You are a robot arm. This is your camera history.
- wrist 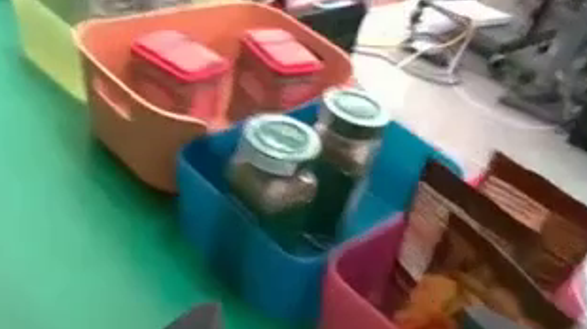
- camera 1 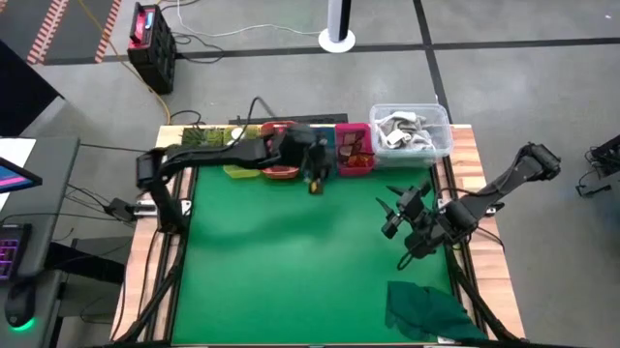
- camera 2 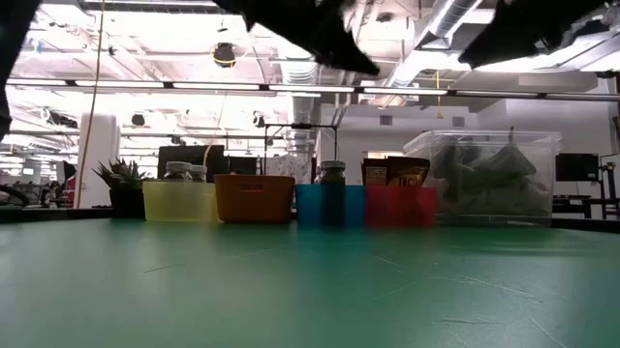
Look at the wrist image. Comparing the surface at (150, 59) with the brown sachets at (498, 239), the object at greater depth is the surface at (150, 59).
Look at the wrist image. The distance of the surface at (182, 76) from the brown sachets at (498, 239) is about twenty-four centimetres.
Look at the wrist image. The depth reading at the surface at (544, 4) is three hundred fourteen centimetres.
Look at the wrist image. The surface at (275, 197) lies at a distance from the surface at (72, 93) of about twenty-seven centimetres.
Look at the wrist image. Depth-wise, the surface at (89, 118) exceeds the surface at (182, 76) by seven centimetres.
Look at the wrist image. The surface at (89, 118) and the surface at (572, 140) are two hundred forty-seven centimetres apart.
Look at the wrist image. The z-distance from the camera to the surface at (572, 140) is two hundred fifty-nine centimetres.
